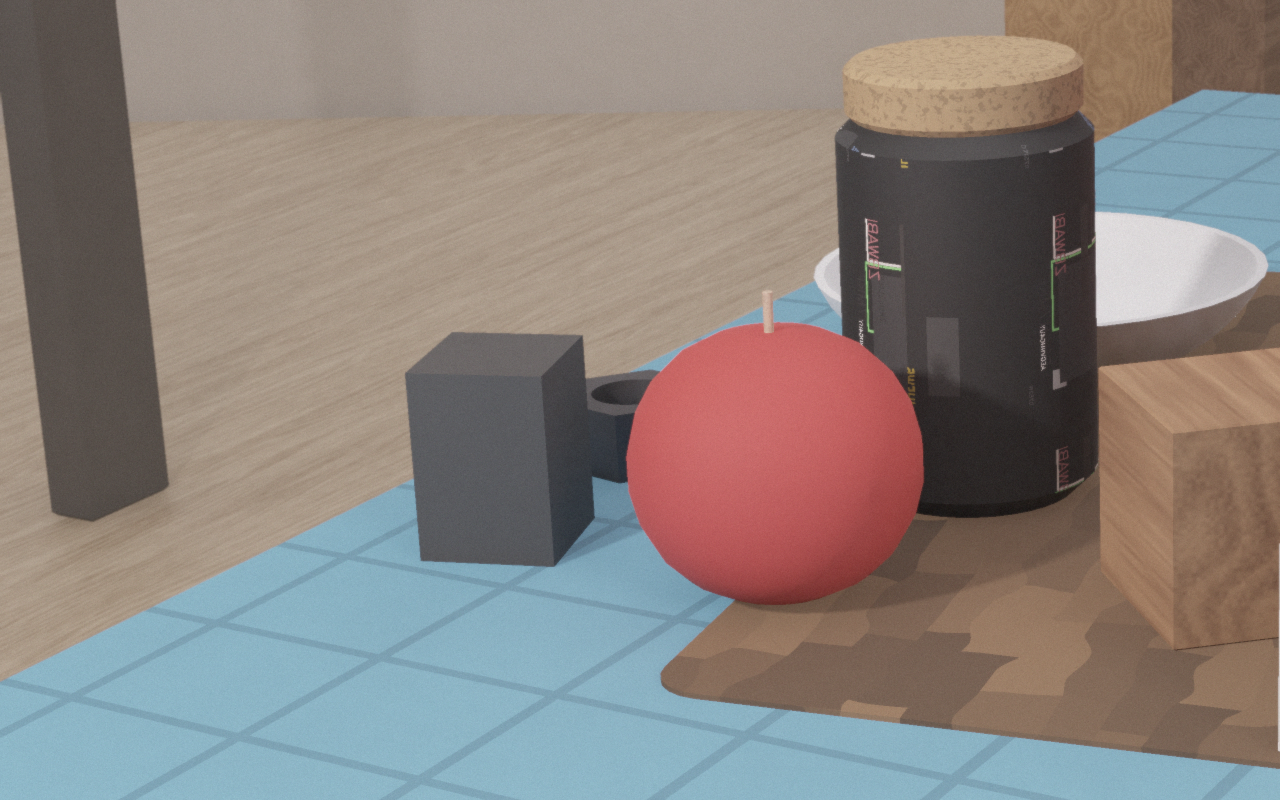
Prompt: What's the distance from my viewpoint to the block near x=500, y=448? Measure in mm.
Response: about 783 mm

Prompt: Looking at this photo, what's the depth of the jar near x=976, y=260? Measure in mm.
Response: about 775 mm

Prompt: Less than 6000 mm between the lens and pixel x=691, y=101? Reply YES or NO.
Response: YES

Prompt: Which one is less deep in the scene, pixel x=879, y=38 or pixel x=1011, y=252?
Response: pixel x=1011, y=252

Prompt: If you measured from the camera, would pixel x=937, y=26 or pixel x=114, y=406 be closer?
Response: pixel x=114, y=406

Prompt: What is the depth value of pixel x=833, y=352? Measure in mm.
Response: about 731 mm

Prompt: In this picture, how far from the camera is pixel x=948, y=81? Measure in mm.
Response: about 766 mm

